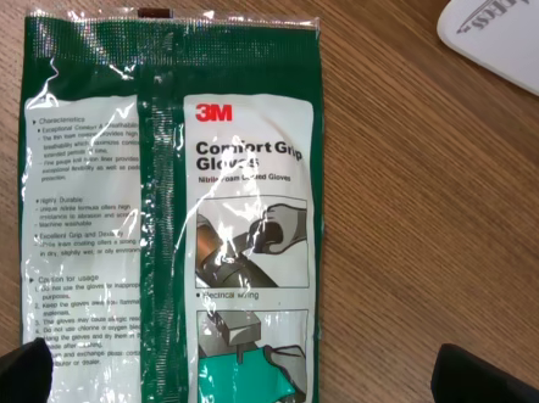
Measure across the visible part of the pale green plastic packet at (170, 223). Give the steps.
True size ≈ 13.3 cm
Opposite edges: (22, 223), (321, 223)
Size in pixels = 321 - 22 = 299 px
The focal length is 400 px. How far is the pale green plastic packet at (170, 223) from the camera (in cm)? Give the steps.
Distance from the camera = focal length × true size / size in pixels = 400 × 13.3 / 299 = 17.8 cm
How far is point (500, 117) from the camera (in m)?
0.208
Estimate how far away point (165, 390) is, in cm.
16.6
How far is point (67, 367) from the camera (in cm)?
16.5
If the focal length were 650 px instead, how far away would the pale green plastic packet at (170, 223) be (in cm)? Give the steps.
Distance from the camera = focal length × true size / size in pixels = 650 × 13.3 / 299 = 28.9 cm
